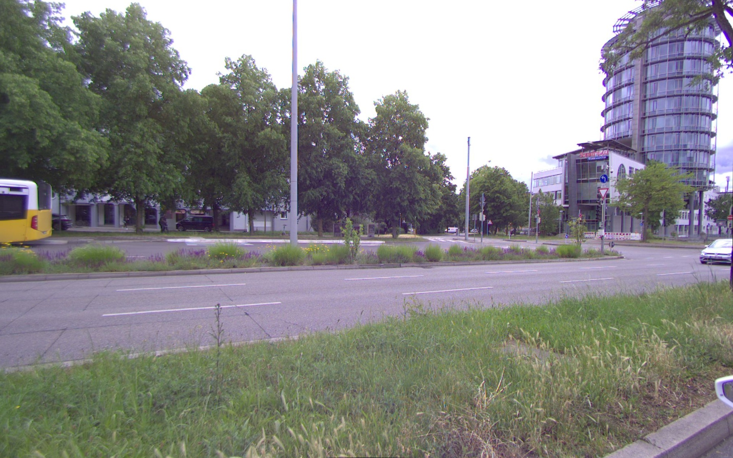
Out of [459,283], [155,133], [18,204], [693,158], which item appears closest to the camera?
[459,283]

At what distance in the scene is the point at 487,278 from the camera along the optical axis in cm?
1158

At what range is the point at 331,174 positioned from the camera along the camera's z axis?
38.3m

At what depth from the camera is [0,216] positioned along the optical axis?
667 inches

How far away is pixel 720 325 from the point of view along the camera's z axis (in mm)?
5271

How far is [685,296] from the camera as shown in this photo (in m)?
6.26

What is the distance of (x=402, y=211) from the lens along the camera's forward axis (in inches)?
1467

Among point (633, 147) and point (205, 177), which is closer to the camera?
point (205, 177)

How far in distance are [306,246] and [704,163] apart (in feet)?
321

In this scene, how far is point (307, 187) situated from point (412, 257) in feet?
59.0

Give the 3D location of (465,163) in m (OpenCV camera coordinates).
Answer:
(11.17, -7.64, 43.68)

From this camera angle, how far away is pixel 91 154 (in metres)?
20.3

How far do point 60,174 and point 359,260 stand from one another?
1939 cm

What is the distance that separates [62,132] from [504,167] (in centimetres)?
6952

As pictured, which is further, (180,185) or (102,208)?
(102,208)

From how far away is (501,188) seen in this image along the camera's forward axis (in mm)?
65337

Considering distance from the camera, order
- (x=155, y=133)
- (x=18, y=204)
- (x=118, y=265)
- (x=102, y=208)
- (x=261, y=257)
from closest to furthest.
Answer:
(x=118, y=265) < (x=261, y=257) < (x=18, y=204) < (x=155, y=133) < (x=102, y=208)

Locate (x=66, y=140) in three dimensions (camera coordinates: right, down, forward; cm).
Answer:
(-1583, -458, 1962)

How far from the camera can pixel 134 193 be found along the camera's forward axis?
27.9 meters

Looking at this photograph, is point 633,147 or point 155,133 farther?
point 633,147

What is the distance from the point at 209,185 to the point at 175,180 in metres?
5.61

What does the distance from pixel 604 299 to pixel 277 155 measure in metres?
29.2

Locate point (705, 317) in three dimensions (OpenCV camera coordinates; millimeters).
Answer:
(4602, 1129, 5144)
